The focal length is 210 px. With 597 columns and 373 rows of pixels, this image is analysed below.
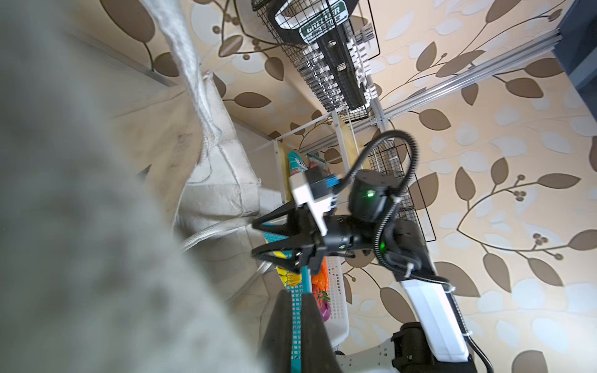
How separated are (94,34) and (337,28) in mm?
473

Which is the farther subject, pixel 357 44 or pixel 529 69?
pixel 529 69

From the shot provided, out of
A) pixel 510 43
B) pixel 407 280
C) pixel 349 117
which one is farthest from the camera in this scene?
pixel 510 43

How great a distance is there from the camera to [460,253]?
27.67 inches

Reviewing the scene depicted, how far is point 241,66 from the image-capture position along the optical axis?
0.543m

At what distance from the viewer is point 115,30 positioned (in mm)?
413

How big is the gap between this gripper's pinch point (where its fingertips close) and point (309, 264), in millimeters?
221

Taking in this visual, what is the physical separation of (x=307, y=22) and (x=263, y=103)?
0.412m

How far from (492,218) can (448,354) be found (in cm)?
52.6

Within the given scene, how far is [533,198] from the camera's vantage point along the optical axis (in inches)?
25.01

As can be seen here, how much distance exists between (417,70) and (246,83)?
55.6cm

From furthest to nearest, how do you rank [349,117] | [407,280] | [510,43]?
[510,43], [349,117], [407,280]

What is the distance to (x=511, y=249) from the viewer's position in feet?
2.117

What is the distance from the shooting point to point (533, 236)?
62.5 centimetres

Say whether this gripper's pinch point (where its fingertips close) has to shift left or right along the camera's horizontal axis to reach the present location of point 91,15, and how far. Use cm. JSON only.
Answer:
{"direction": "left", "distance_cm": 38.1}

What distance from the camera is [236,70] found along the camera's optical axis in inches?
21.67

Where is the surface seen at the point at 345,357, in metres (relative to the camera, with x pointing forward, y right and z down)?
(0.520, 0.119, 0.400)

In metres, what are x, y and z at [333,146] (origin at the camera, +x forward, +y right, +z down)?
(1.001, 0.169, -0.180)

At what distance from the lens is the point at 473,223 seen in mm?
697

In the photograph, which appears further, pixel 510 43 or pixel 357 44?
pixel 510 43

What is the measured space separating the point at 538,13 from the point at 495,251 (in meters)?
0.642

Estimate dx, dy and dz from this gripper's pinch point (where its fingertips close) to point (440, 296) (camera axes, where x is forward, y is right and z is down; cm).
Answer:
(23.3, 22.5, 11.1)

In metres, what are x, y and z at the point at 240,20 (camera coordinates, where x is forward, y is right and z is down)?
(0.438, -0.122, -0.330)

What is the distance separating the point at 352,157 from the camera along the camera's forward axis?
1.610 feet

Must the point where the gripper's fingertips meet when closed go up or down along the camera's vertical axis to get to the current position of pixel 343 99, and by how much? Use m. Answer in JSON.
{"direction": "up", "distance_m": 0.238}

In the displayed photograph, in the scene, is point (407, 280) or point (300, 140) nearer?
point (407, 280)

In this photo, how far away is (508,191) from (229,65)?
3.002 ft
